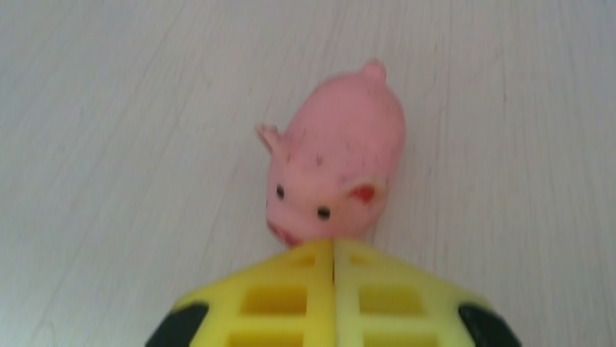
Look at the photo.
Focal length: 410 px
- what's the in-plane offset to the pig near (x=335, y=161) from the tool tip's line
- 0 centimeters to the right and 2 centimeters up, roughly.
